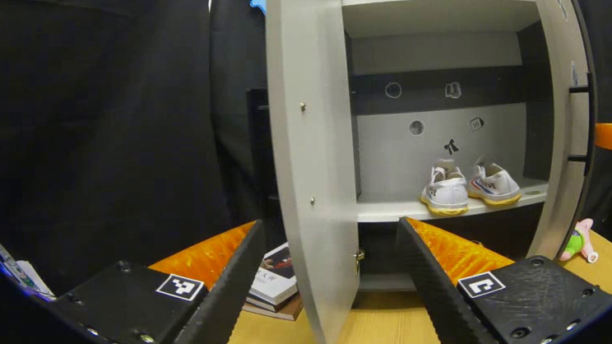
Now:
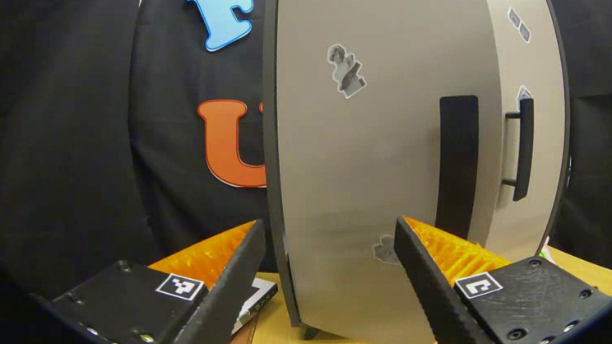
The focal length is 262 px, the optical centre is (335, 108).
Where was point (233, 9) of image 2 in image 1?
hidden
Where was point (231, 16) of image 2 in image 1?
hidden
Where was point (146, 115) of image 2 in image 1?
[226, 110]
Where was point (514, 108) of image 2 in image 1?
moved
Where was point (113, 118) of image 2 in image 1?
[195, 114]
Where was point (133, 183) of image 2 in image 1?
[215, 169]
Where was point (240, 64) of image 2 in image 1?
hidden
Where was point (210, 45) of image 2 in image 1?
hidden
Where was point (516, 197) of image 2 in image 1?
moved
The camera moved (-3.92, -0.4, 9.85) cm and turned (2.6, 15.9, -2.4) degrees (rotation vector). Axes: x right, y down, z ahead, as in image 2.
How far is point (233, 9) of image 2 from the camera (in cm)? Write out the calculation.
Same point in image 1: hidden, so can't triangulate
Estimated depth ≈ 90.0 cm
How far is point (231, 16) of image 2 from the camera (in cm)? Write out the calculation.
Same point in image 1: hidden, so can't triangulate
Estimated depth ≈ 89.1 cm
